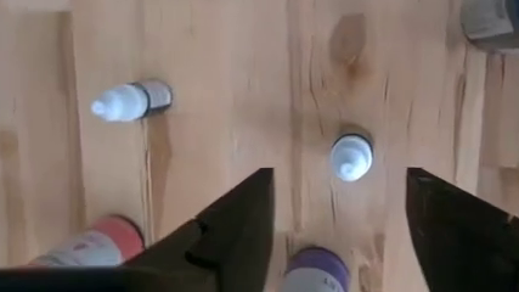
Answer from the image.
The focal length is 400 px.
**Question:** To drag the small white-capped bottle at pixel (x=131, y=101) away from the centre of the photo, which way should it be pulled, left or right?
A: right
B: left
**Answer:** B

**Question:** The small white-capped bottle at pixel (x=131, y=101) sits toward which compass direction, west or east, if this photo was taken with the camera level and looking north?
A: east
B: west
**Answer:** B

